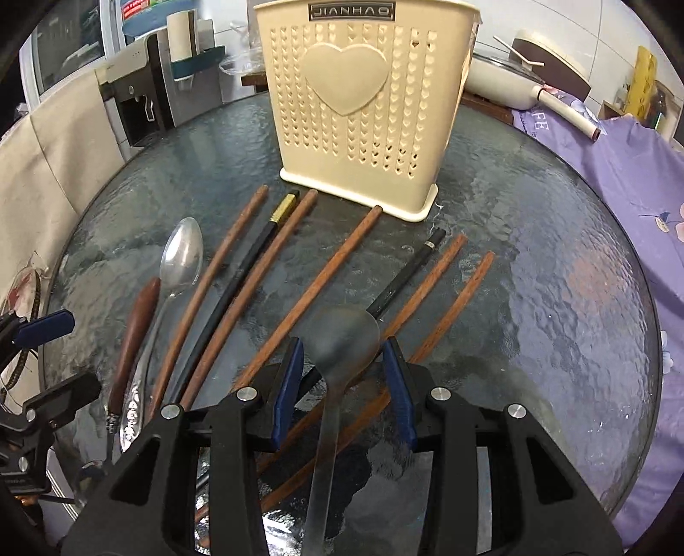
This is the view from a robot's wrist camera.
the spot at pixel (216, 164) depth (from camera):
24.8 cm.
estimated depth of the spot at pixel (166, 281):
14.2 cm.
the spot at pixel (516, 93)/the spot at pixel (549, 240) farther from lens:
The spot at pixel (516, 93).
front-most of the spot at pixel (526, 85), the spot at pixel (237, 199):
The spot at pixel (237, 199).
